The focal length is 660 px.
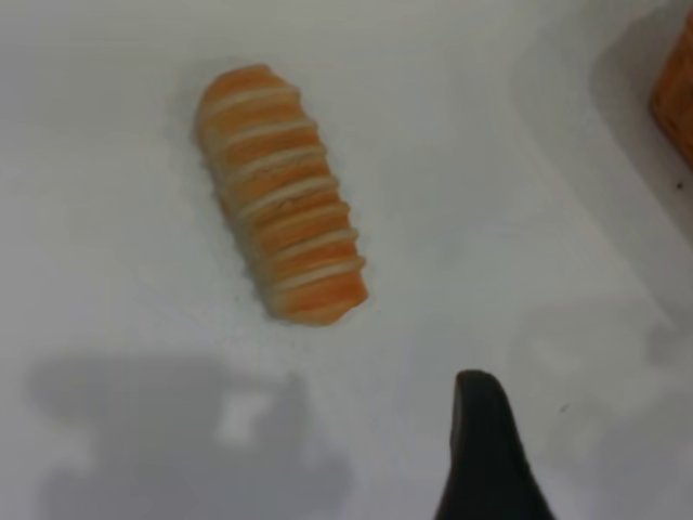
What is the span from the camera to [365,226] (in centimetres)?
35.1

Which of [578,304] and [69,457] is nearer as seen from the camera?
[69,457]

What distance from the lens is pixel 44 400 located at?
0.978 feet

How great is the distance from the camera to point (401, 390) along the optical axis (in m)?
0.338

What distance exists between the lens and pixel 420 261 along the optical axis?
35.5 centimetres

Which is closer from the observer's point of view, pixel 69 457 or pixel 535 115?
pixel 69 457

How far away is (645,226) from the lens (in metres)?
0.396

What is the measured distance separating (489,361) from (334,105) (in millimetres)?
161

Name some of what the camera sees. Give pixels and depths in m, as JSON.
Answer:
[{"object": "basket", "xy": [676, 98], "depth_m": 0.368}, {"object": "bread", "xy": [278, 191], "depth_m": 0.285}]

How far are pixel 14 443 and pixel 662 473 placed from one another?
324 mm

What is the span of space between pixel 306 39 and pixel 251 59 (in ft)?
0.109

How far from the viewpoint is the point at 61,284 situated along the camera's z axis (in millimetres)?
310

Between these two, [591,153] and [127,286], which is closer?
[127,286]

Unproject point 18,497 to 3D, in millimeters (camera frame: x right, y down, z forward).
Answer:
(-144, 99, 287)

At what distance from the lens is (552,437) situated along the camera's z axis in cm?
35.3

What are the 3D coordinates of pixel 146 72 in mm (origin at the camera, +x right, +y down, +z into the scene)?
(-105, -99, 338)

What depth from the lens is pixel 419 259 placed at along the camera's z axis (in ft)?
1.165

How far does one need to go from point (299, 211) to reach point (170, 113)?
3.95 inches
